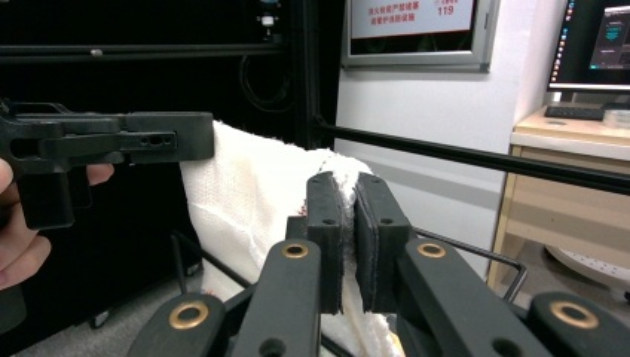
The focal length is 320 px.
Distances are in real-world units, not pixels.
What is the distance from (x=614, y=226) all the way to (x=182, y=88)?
1482mm

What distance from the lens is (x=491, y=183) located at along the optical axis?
3.923 feet

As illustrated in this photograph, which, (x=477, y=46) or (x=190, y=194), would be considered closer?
(x=190, y=194)

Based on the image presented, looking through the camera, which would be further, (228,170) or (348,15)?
(348,15)

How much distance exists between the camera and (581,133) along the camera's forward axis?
38.83 inches

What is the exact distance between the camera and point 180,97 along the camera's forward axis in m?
1.115

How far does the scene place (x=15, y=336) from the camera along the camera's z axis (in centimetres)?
104.8

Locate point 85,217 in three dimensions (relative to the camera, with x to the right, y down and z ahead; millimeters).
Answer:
(-774, 134, 1084)

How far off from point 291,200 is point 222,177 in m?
0.052

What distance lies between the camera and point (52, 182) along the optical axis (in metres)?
0.140

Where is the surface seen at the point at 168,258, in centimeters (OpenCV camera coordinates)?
(-61.3, 33.6, 135.5)

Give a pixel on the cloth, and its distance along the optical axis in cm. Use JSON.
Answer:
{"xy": [247, 198], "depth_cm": 17.2}

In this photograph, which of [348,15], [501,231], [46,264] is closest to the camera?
[46,264]

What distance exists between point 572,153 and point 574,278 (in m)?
0.777

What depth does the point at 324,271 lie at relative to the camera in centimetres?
7.9

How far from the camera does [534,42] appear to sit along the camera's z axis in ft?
3.432

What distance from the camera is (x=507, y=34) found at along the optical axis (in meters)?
1.024

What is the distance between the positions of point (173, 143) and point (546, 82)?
157.3cm
